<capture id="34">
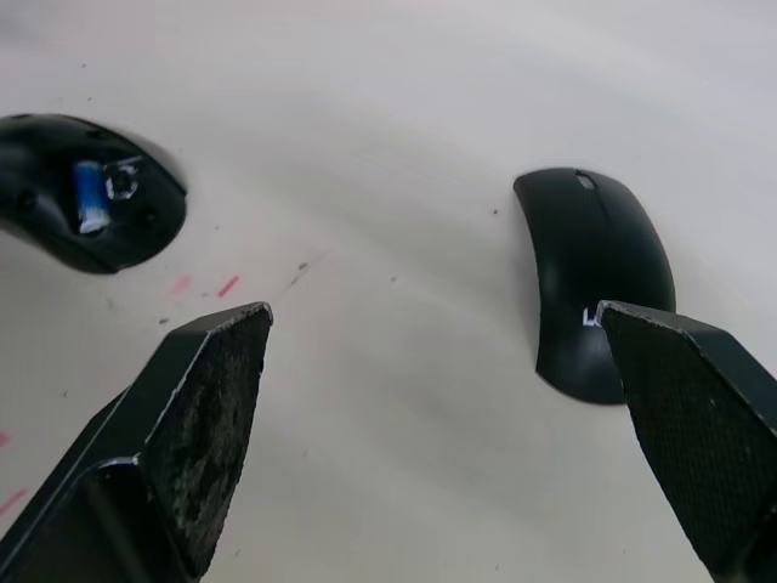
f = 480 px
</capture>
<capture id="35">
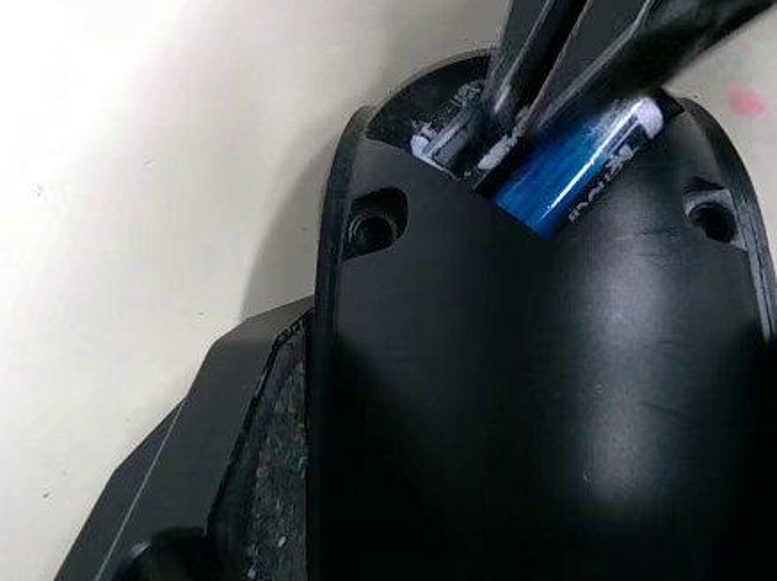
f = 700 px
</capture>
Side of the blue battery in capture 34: left.
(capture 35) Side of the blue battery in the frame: right.
